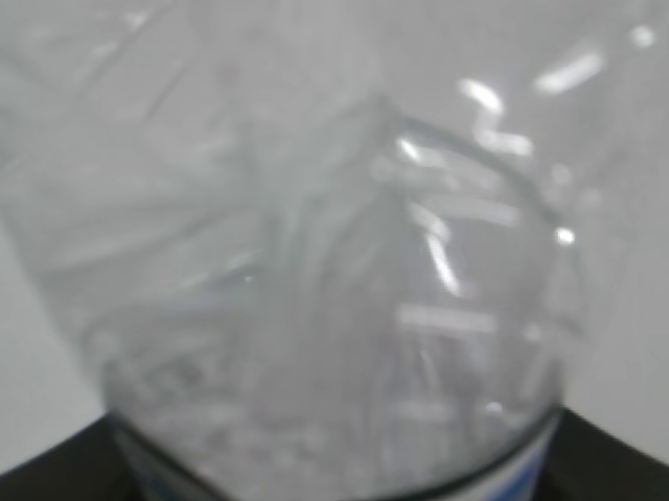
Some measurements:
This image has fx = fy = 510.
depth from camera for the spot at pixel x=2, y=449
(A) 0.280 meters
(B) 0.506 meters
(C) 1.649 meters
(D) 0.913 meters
A
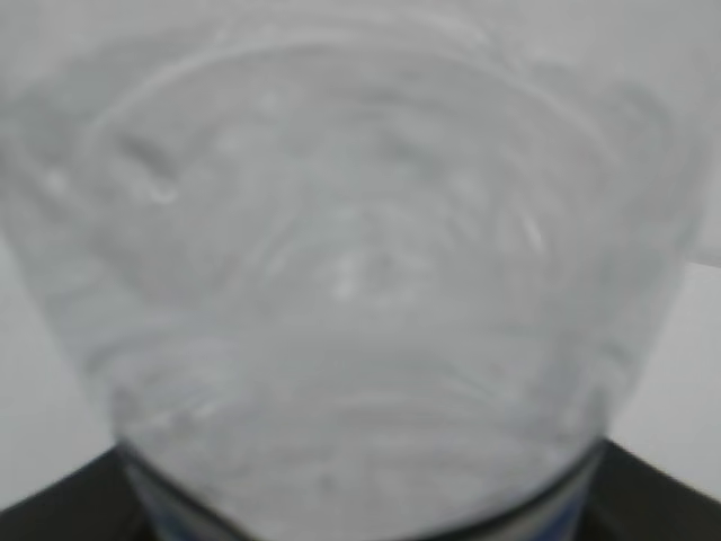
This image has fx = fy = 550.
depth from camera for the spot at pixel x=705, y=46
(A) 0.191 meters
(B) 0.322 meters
B
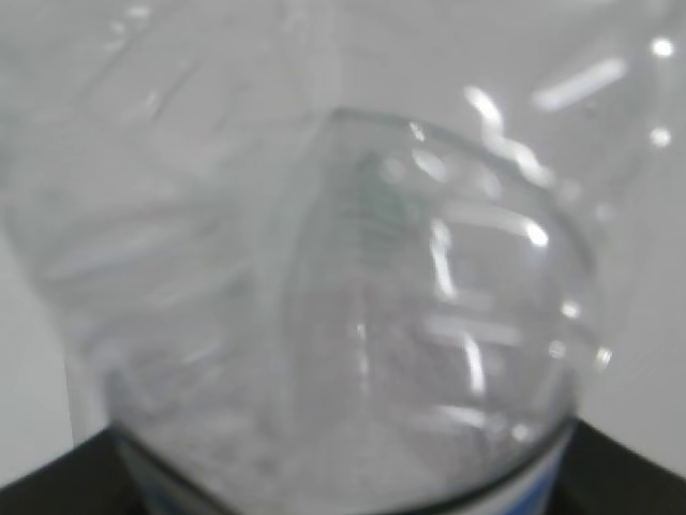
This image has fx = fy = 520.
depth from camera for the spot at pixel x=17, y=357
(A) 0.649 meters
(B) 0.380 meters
B
